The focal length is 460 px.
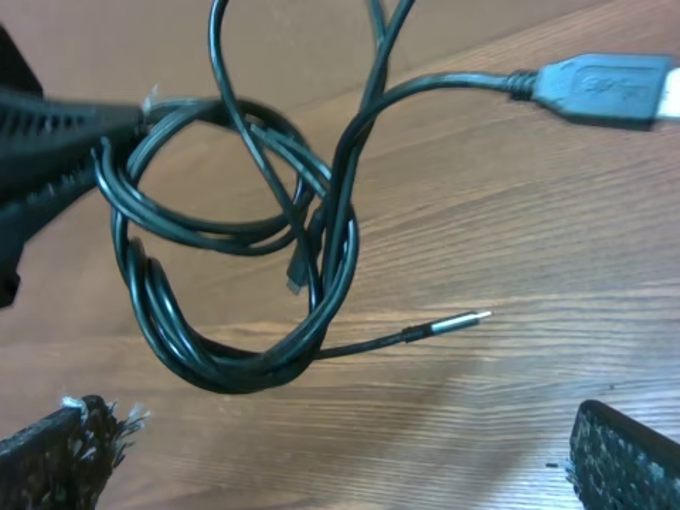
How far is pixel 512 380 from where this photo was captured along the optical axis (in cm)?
34.4

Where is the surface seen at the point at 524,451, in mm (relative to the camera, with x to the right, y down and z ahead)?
(128, 136, 314)

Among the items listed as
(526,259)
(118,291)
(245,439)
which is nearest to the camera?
(526,259)

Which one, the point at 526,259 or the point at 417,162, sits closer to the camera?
the point at 526,259

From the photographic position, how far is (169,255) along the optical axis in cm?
66.5

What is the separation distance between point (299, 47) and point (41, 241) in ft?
2.156

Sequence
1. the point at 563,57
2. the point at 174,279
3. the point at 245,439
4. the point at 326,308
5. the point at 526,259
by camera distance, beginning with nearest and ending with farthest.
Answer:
the point at 326,308, the point at 526,259, the point at 245,439, the point at 563,57, the point at 174,279

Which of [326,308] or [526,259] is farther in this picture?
[526,259]

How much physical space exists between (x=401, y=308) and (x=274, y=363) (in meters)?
0.275

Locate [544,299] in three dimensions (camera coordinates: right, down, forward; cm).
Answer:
(16.5, 3.6, 36.5)

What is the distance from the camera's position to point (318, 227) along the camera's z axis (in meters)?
0.174

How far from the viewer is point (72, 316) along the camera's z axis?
0.698 metres

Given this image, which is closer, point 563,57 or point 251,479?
point 251,479

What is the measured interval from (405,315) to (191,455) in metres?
0.249

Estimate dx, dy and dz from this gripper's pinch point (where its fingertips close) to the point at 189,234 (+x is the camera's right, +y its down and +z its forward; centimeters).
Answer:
(-5.5, -4.2, 6.8)

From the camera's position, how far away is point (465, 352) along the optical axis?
373 millimetres

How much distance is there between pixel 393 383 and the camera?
0.389 metres

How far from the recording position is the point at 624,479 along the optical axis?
7.9 cm

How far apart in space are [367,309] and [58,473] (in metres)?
0.375

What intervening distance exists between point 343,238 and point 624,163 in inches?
13.68

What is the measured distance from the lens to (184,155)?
822 mm

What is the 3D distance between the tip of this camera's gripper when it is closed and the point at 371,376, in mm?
316

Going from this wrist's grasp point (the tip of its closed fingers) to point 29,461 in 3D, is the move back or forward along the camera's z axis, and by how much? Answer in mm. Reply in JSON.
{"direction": "back", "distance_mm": 26}

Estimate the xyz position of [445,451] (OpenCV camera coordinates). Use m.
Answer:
(0.078, 0.146, 0.339)

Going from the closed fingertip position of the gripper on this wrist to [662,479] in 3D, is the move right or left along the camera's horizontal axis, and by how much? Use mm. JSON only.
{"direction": "right", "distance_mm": 48}

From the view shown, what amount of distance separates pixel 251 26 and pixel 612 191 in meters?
0.501

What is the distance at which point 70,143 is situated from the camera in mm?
167
